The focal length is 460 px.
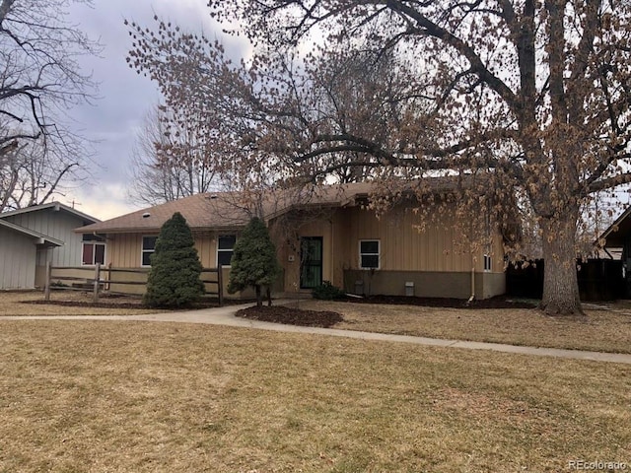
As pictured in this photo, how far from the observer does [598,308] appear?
14.3m

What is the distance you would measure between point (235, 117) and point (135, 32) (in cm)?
306

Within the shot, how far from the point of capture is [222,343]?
7.83m

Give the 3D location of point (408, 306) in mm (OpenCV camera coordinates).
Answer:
(2815, 2130, 13961)

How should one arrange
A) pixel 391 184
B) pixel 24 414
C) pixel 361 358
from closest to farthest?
1. pixel 24 414
2. pixel 361 358
3. pixel 391 184

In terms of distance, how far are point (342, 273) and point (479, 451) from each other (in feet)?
44.6

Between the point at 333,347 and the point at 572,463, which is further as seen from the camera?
the point at 333,347

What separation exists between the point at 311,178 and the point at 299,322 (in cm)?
380

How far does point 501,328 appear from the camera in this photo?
10016mm

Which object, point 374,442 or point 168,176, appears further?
point 168,176

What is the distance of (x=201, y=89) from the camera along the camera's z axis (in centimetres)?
1130

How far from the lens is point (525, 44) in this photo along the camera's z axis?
10.5m

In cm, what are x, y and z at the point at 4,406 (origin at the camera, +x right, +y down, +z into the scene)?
(-318, 174, 472)

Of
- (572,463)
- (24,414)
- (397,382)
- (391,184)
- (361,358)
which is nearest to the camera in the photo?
(572,463)

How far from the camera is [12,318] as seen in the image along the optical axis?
10656 millimetres

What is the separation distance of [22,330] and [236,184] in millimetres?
6062

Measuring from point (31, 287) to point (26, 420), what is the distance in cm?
1950

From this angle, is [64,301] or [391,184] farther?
[64,301]

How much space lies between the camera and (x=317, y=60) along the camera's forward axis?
12.5 metres

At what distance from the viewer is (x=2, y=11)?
17.9m

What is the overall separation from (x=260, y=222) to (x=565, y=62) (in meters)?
7.82

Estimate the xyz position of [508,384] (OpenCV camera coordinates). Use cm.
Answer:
(234, 180, 561)

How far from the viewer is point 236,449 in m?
3.76
